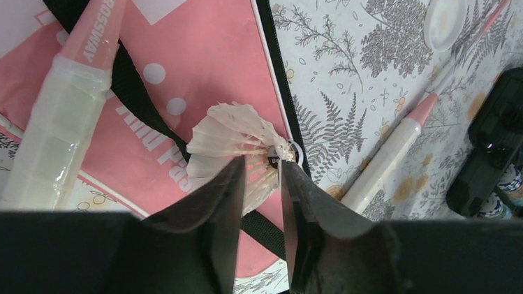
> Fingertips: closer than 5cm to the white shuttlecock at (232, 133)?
yes
